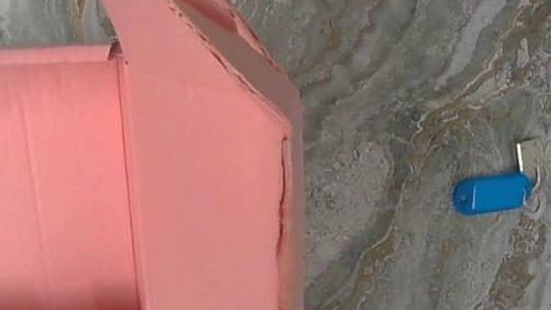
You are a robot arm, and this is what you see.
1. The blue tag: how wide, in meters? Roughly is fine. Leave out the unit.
0.02
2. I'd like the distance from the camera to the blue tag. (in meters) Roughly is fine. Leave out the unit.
0.29
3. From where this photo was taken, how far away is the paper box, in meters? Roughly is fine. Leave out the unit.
0.23
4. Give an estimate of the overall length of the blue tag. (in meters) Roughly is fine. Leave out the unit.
0.05
